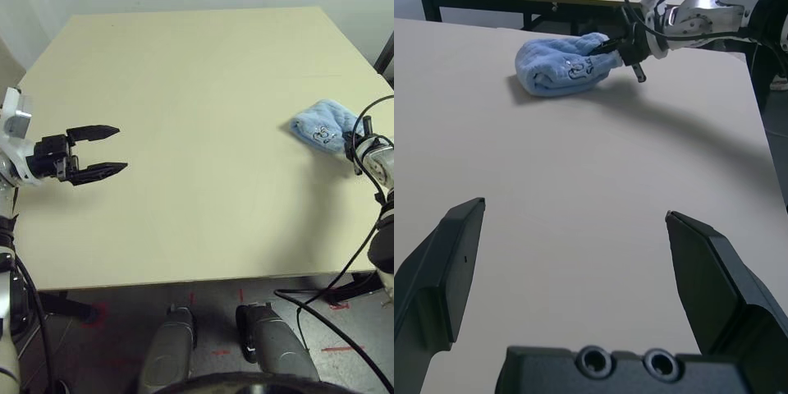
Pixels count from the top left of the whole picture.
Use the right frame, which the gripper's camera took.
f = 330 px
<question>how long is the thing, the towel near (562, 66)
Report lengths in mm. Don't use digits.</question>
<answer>one hundred sixty-four millimetres</answer>
